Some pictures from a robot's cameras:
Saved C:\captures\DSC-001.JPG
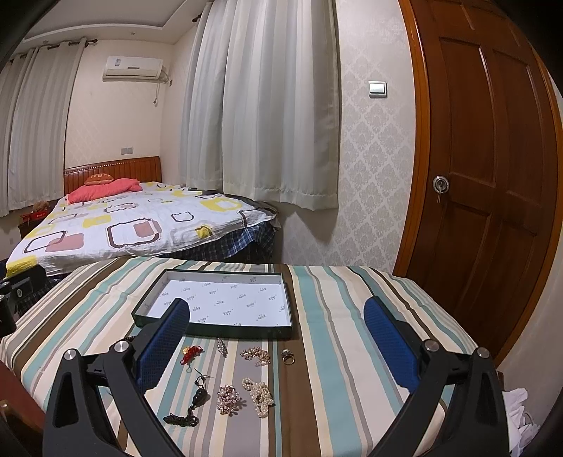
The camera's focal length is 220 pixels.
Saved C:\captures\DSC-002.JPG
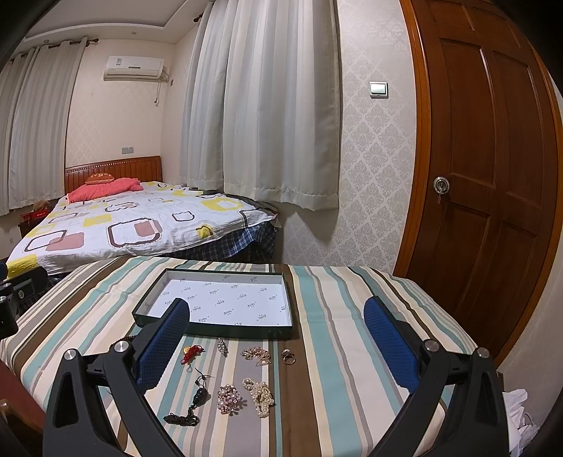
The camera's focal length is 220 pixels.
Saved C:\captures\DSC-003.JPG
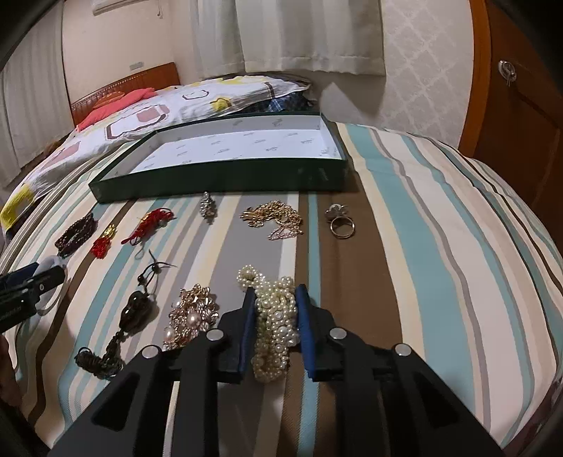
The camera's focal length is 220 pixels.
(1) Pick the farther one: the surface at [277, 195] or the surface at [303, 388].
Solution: The surface at [277, 195]
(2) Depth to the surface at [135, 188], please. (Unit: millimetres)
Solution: 213 millimeters
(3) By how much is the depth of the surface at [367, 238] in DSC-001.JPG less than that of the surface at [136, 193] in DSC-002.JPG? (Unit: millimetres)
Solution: 836 millimeters
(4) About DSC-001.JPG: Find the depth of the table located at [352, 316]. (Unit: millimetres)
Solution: 458 millimeters
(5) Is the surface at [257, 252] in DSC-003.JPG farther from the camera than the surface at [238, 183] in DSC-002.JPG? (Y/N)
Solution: N
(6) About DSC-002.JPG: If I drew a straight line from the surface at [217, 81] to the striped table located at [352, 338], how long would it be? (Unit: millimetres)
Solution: 1705 millimeters
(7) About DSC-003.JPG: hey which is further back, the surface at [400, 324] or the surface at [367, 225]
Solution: The surface at [367, 225]
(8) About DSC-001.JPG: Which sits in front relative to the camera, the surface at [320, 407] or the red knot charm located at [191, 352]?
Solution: The surface at [320, 407]
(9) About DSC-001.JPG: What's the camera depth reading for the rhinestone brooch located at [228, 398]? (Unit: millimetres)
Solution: 253 millimeters
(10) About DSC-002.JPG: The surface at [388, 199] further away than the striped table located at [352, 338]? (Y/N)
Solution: Y
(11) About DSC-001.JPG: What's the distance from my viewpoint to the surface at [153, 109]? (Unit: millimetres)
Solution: 2213 millimeters
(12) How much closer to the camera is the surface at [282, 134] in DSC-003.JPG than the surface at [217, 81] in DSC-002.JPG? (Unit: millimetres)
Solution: 893 millimeters
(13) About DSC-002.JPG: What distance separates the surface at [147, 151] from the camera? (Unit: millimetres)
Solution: 2390 millimeters
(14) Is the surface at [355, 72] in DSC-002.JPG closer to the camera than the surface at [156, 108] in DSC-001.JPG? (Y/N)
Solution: Y
